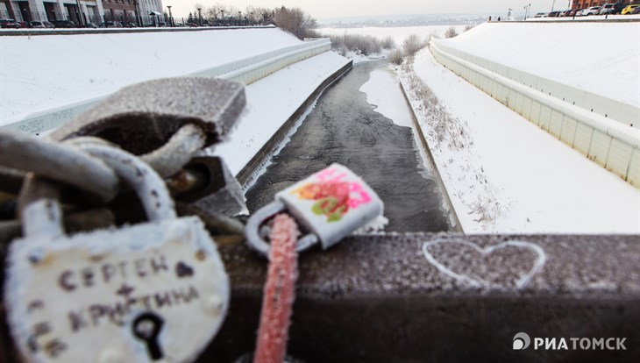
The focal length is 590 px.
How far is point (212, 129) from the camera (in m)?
0.250
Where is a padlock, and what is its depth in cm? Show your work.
Pixel: (160, 112)
Edge pixels: (51, 133), (244, 98)
Apparent size = √((244 - 51)² + (133 - 98)²) = 196 px
Actual size ≈ 8.6 cm
Depth = focal length × actual size / apparent size = 590 × 8.6 / 196 = 25.9 cm
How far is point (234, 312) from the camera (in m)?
0.232
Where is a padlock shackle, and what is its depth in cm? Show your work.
Pixel: (123, 167)
Edge pixels: (21, 206), (161, 178)
Apparent size = √((161 - 21)² + (206 - 178)²) = 143 px
Actual size ≈ 5.2 cm
Depth = focal length × actual size / apparent size = 590 × 5.2 / 143 = 21.5 cm
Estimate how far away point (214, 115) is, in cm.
25.1
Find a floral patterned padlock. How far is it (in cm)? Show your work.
Pixel: (321, 208)
Edge pixels: (245, 229), (375, 194)
Apparent size = √((375 - 245)² + (229 - 194)²) = 135 px
Actual size ≈ 5.5 cm
Depth = focal length × actual size / apparent size = 590 × 5.5 / 135 = 24.0 cm
